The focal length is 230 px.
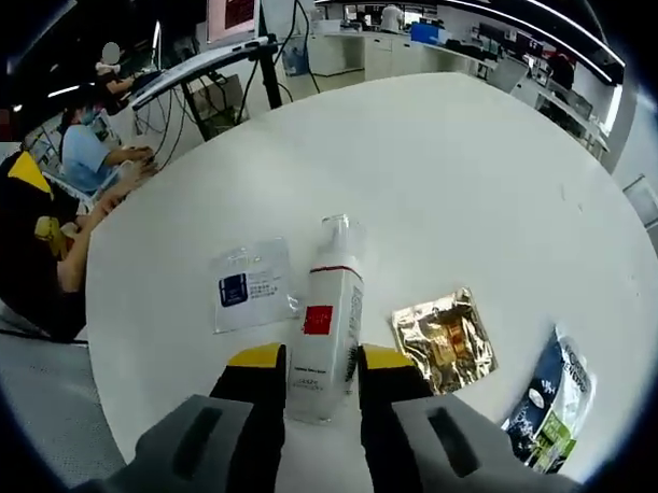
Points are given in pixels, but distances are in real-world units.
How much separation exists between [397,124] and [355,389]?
1.014 feet

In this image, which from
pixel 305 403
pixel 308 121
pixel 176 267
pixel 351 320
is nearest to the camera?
pixel 305 403

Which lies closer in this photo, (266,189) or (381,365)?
(381,365)

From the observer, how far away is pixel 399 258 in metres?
0.158

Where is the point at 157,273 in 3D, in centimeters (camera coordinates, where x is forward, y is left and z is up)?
(16.4, 15.5, -2.5)

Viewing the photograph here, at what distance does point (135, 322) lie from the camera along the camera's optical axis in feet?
0.449

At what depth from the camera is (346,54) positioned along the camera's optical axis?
243.7cm

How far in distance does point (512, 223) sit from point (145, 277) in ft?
1.160

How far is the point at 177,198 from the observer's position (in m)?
0.220

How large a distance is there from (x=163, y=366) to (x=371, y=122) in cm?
35.6

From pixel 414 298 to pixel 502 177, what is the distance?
7.99 inches

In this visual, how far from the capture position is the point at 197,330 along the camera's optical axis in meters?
0.135

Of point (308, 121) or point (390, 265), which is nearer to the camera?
point (390, 265)

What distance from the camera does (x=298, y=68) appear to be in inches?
105.19

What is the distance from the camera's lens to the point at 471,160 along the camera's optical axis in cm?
22.2

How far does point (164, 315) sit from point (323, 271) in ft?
0.445

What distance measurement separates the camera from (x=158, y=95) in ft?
0.721

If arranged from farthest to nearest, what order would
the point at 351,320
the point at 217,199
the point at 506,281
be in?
the point at 217,199 > the point at 506,281 > the point at 351,320

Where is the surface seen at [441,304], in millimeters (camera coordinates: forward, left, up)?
(135, -75, -38)

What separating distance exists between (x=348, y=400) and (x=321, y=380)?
36 millimetres

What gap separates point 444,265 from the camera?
15.1cm

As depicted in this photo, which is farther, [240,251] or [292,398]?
[240,251]

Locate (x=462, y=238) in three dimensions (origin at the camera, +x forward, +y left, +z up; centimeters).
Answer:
(16.3, -10.9, 0.6)
